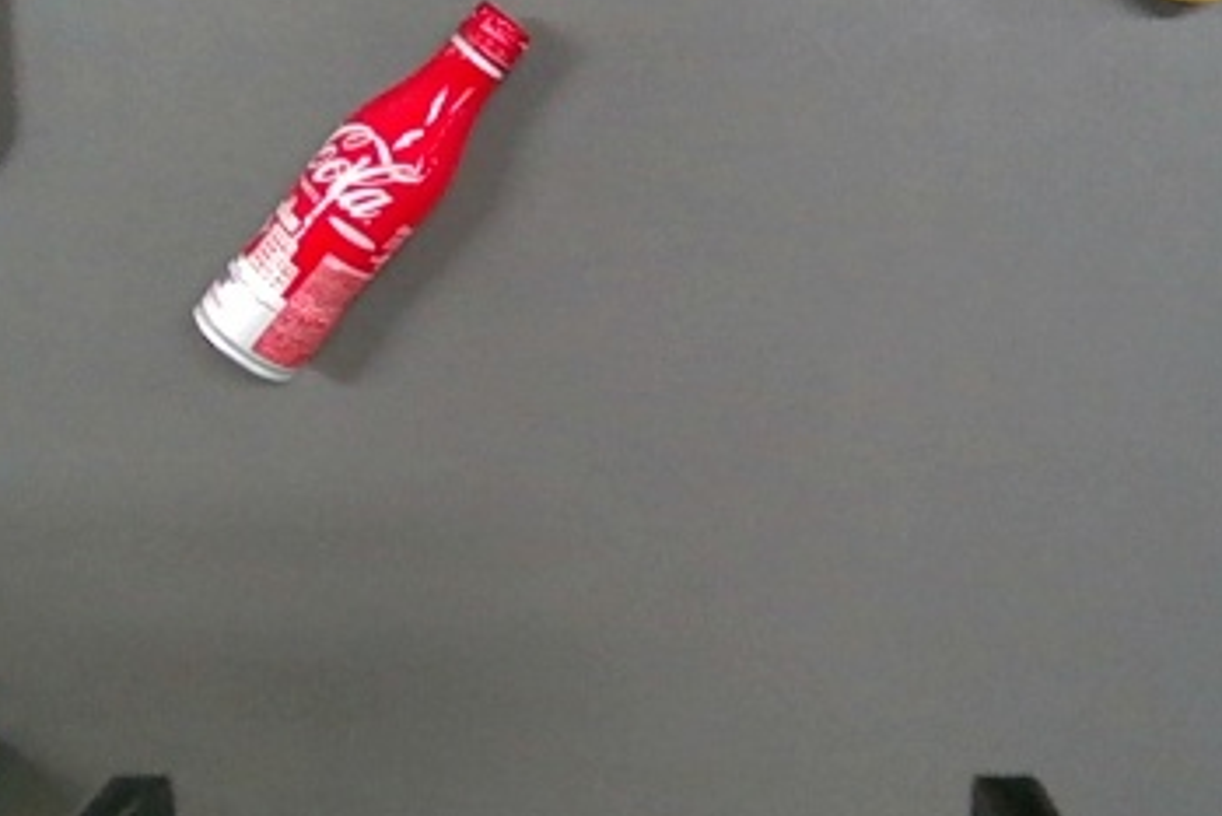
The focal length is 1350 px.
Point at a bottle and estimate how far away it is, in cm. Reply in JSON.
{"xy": [383, 169], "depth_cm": 55.9}
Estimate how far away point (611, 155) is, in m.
0.612
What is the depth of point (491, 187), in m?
0.615
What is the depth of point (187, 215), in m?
0.620
